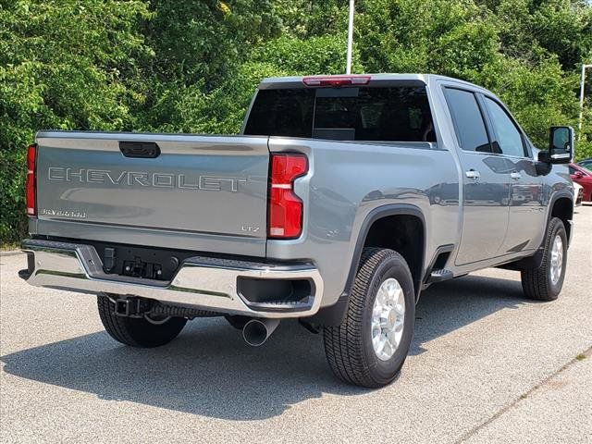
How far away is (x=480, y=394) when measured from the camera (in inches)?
194

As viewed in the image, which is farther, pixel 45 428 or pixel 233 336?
pixel 233 336

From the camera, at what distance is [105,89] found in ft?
39.7

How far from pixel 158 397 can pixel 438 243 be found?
7.06 feet

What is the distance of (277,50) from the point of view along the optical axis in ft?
70.7

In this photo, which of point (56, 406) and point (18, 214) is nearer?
point (56, 406)

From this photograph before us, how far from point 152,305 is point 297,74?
16353mm

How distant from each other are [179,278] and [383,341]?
1415 mm

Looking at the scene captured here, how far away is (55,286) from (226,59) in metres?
11.7

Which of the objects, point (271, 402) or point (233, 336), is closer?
point (271, 402)

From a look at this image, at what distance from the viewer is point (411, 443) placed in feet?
13.5

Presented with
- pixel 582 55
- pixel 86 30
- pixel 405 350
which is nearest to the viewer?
pixel 405 350

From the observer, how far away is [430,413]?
4.57 m

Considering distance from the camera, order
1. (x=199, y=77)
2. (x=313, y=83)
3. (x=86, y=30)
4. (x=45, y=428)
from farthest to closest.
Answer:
(x=199, y=77) → (x=86, y=30) → (x=313, y=83) → (x=45, y=428)

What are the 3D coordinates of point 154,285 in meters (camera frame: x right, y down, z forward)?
(-0.77, 0.35, 4.43)

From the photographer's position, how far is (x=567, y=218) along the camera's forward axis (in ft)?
27.8

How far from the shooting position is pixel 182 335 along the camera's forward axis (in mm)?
6375

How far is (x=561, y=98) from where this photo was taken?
98.8ft

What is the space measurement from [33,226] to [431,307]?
3974 mm

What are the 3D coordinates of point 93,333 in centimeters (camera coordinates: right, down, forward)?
(-159, 88, 639)

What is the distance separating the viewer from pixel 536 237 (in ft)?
24.7

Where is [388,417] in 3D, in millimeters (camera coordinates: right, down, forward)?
(516, 1086, 4500)

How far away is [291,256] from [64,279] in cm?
144
